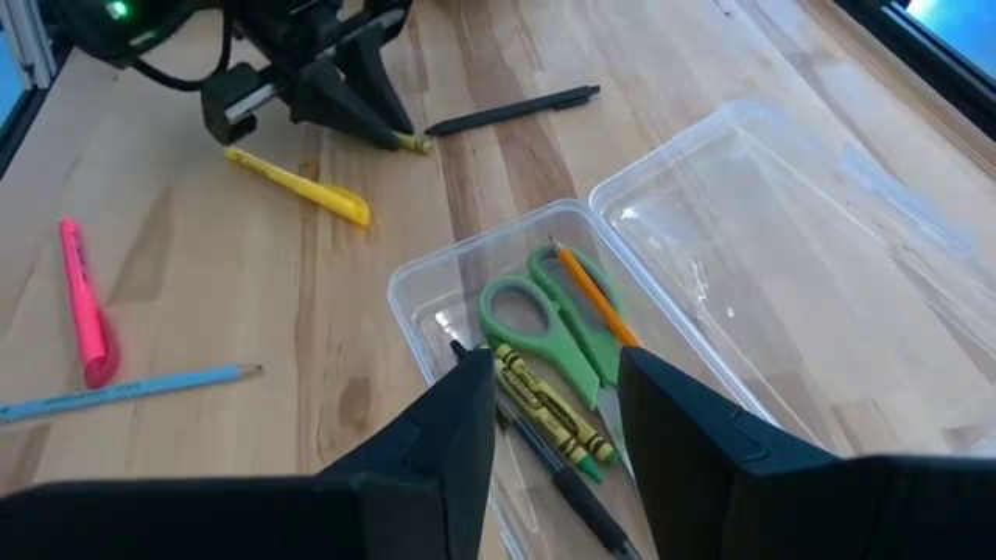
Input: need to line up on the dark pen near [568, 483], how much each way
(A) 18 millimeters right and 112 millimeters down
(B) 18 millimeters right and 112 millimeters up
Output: A
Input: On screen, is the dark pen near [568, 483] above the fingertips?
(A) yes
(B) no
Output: B
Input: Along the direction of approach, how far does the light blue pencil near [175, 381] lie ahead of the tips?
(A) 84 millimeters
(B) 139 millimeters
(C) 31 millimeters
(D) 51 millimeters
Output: B
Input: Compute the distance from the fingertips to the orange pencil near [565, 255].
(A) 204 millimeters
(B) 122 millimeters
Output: A
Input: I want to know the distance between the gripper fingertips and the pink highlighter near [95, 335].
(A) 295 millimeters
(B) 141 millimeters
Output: A
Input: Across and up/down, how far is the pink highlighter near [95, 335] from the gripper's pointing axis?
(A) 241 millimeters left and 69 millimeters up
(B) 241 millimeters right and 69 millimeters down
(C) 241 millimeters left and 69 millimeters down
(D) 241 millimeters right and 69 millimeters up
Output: C
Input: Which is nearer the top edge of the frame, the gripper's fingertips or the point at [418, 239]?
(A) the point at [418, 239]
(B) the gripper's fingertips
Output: A
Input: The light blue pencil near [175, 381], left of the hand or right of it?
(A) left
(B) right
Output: A
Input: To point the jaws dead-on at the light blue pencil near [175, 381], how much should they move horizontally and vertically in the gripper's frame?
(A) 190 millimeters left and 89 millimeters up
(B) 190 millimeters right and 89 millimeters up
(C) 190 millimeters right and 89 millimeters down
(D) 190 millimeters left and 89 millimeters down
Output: D
